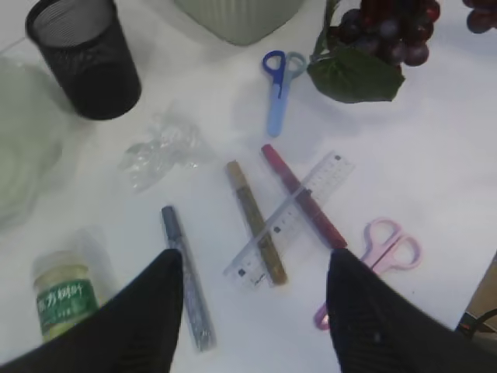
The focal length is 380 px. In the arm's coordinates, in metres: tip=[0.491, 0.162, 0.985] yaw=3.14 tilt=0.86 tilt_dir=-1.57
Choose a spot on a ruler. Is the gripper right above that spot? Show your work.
Ruler: pixel (292, 214)
Spot straight below the gripper: (253, 340)
Gap right in the image: about 0.037 m
Gap up in the image: about 0.110 m
Image right, in the arm's axes = (cos(yaw), sin(yaw)) = (cos(3.14), sin(3.14)) = (-1.000, 0.002)
Image up, in the arm's axes = (-sin(yaw), cos(yaw)) = (-0.002, -1.000)
Move = gap right * image right + gap up * image up = 0.037 * (-1.000, 0.002) + 0.110 * (-0.002, -1.000) = (-0.037, -0.110) m
Goal = tip + move = (0.491, 0.162) + (-0.037, -0.110) = (0.454, 0.052) m
Length of the move = sqrt((-0.037)^2 + (-0.110)^2) = 0.116 m
Lined up (within 0.02 m)? 0.116 >= 0.02, so no
